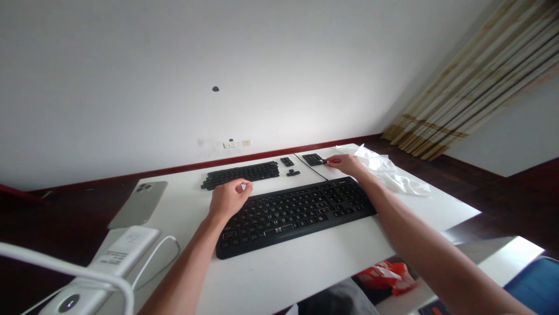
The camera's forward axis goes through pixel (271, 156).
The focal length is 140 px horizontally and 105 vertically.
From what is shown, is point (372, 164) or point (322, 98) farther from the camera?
point (322, 98)

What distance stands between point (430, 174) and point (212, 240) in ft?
7.205

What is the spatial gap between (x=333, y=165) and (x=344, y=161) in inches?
1.85

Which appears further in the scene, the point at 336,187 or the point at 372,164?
the point at 372,164

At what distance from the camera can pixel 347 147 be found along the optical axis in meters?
0.616

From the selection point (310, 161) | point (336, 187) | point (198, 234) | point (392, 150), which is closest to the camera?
point (198, 234)

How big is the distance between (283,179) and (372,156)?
1.339 feet

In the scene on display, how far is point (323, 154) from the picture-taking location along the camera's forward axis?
0.576 metres

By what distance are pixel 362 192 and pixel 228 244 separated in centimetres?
39.0

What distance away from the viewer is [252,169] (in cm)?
49.2

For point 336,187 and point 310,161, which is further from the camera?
point 310,161

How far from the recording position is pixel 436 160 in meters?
1.668

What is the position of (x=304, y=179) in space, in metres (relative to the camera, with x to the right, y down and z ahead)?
(0.107, 0.100, 0.444)

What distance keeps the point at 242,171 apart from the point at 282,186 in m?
0.162

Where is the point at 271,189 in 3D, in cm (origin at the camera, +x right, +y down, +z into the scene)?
(-0.3, 12.5, 40.0)

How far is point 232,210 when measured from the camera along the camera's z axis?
11.75 inches

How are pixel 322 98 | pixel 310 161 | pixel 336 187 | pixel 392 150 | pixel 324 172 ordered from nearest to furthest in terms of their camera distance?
pixel 336 187 → pixel 324 172 → pixel 310 161 → pixel 322 98 → pixel 392 150

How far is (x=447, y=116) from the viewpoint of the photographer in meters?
1.370

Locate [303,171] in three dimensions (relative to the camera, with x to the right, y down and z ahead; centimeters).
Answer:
(11.3, 6.9, 48.6)

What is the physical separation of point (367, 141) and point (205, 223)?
2449 mm

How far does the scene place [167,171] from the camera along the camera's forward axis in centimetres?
144.0

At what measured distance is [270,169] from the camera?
49.3 cm

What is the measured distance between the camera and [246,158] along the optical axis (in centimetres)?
152.0
